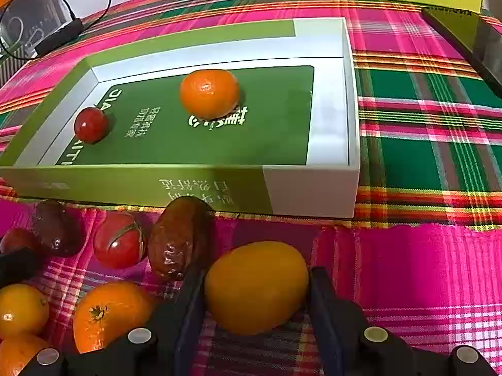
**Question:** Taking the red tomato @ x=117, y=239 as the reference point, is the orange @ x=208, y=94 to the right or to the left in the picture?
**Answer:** right

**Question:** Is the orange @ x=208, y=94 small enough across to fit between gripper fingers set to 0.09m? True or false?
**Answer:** true

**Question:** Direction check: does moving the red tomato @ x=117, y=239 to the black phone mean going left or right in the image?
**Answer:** right

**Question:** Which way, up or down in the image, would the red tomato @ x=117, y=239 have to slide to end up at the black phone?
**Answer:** up

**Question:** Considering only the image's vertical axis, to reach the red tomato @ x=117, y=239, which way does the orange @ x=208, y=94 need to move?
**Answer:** down

